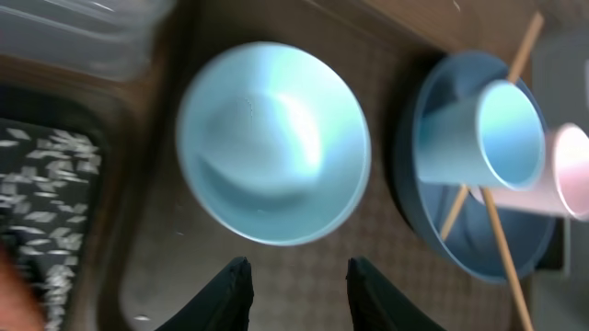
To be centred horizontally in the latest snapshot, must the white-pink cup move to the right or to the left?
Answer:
Left.
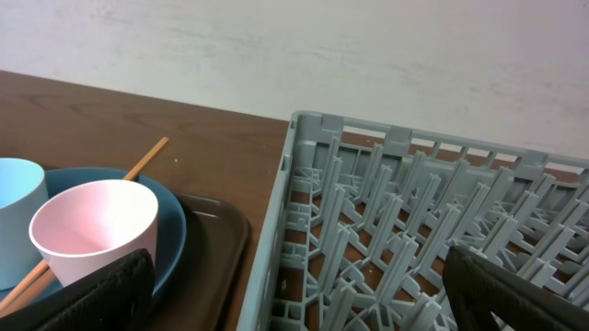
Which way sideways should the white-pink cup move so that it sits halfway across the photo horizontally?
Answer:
Right.
